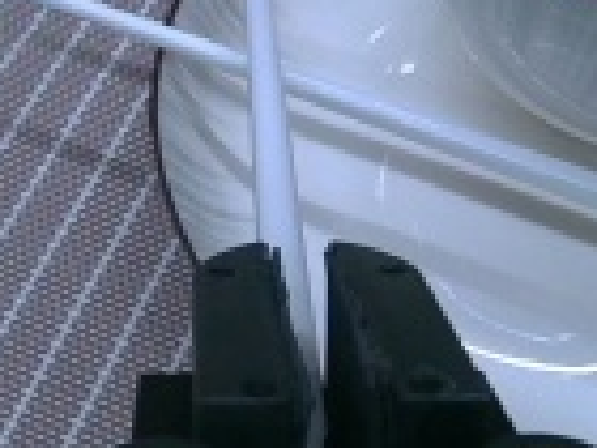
Operator: Estimate how far from the lens the surface at x=130, y=130 is.
Robot: 22.6 cm.
Operator: Estimate how far from the lens the surface at x=66, y=343 is.
Robot: 19.7 cm.
Operator: Estimate how far from the lens the surface at x=509, y=343 is.
Robot: 19.6 cm.
Operator: Estimate how far from the lens the surface at x=458, y=10 is.
Robot: 18.5 cm.
